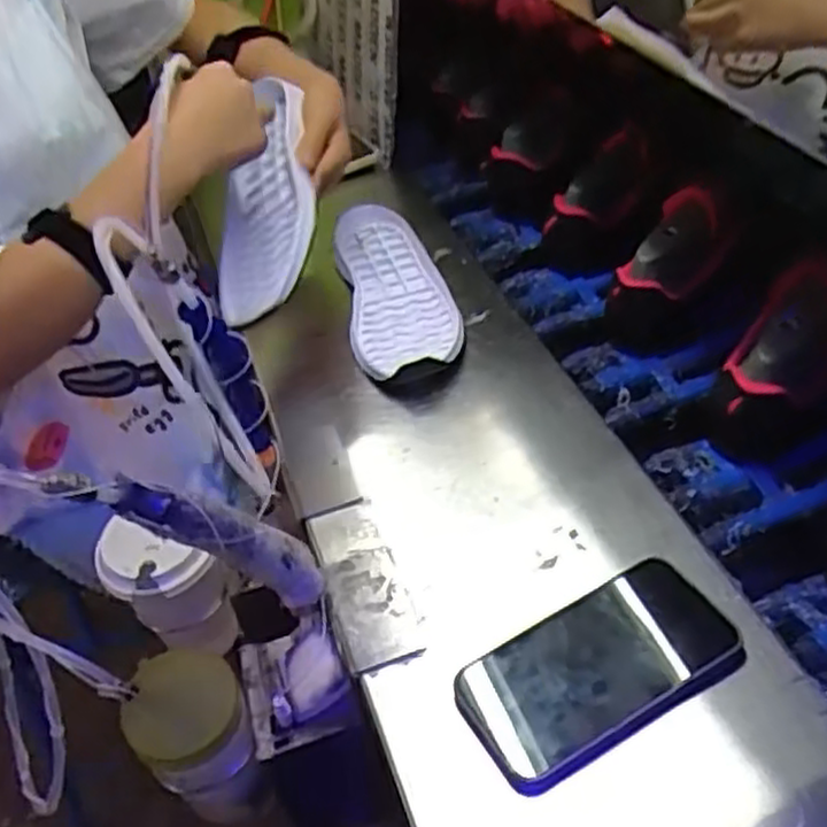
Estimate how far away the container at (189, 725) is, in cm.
59.4
